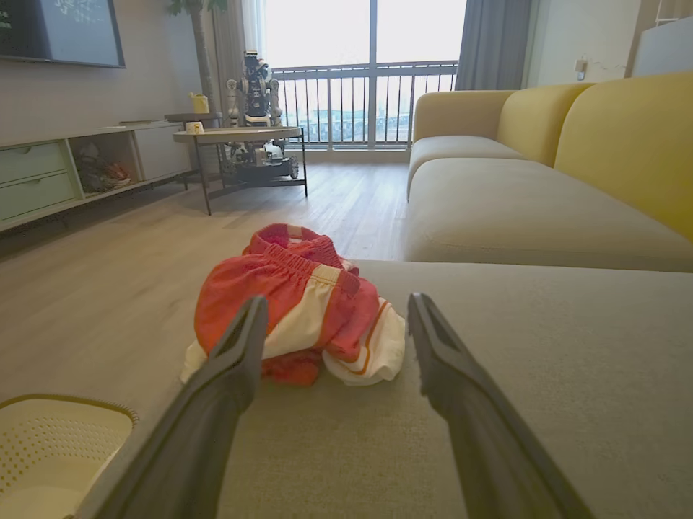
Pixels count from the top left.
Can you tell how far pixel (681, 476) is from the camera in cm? about 22 centimeters
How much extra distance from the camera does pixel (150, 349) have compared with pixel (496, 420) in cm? about 92 centimeters
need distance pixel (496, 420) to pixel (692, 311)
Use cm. about 48 centimeters
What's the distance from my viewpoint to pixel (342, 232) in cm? about 187 centimeters
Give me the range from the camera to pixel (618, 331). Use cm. about 35 centimeters
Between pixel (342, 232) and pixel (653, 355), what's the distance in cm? about 160 centimeters
